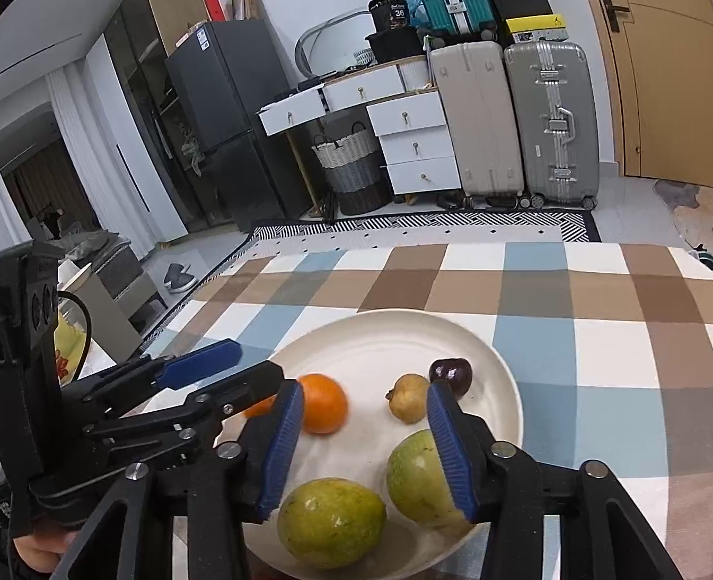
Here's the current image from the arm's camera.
Question: I want to know how far the spot at pixel (114, 452) is from the camera. I need it in mm.
Answer: 104 mm

Question: In this picture, how far from the camera is the spot at pixel (275, 439)? I need it in mm.
Answer: 82 mm

Question: camera to the spot at pixel (568, 313) distance pls
I need it in mm.
Answer: 236 mm

Question: Estimate depth: the spot at pixel (492, 388). I need it in mm.
Answer: 195 mm

Question: please estimate depth for the spot at pixel (177, 141)
I need it in mm.
Answer: 2251 mm

Question: Which object, the spot at pixel (386, 65) or the spot at pixel (220, 219), has more distance to the camera?
Answer: The spot at pixel (220, 219)

